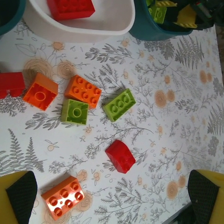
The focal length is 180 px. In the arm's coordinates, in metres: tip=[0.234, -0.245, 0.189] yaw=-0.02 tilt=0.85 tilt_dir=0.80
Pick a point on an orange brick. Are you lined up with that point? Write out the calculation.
Orange brick: pixel (63, 197)
Spot straight below the gripper: (28, 155)
Gap right in the picture ≈ 0.040 m
Gap up in the picture ≈ -0.055 m
Picture right, in the arm's axes = (cos(yaw), sin(yaw)) = (cos(-0.02), sin(-0.02)) = (1.000, -0.020)
Picture up, in the arm's axes = (-sin(yaw), cos(yaw)) = (0.020, 1.000)
Move = gap right × picture right + gap up × picture up = 0.040 × (1.000, -0.020) + (-0.055) × (0.020, 1.000) = (0.039, -0.056) m
New position = tip + move = (0.234, -0.245) + (0.039, -0.056) = (0.273, -0.301) m
Length of the move = √(0.039² + (-0.056)²) = 0.068 m
Lined up (within 0.02 m)? 0.068 ≥ 0.02, so no
